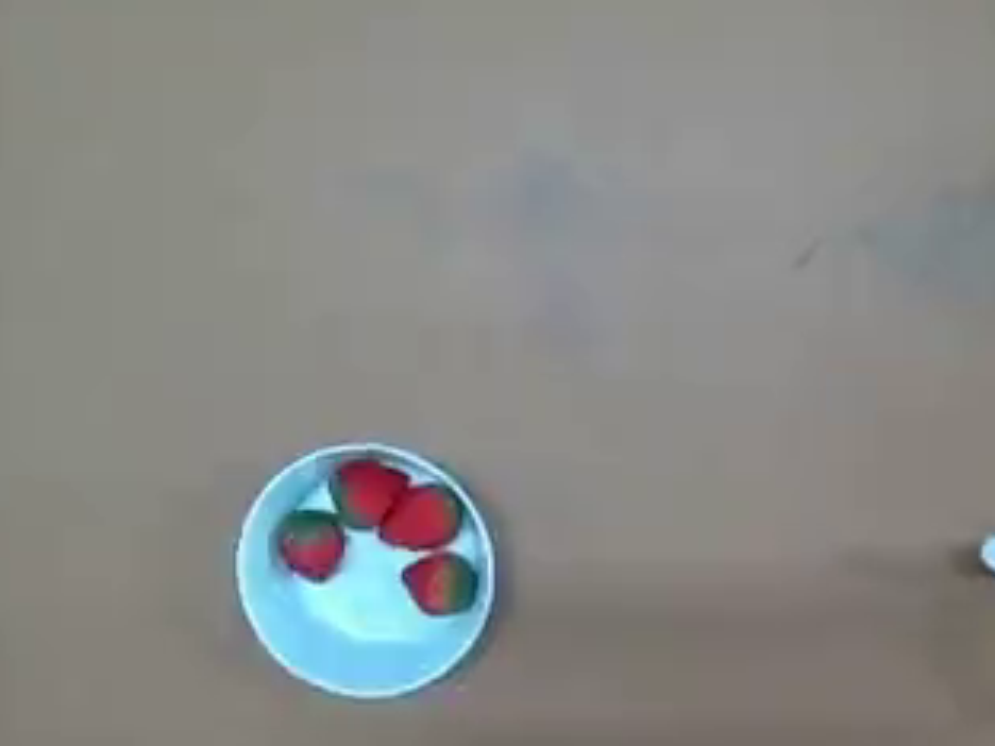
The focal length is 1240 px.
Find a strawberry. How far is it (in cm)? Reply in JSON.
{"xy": [441, 581], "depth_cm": 59.0}
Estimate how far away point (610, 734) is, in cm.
63.5
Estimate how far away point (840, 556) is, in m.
0.622
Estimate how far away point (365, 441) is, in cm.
61.1
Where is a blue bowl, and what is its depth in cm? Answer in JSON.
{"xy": [349, 636], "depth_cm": 60.9}
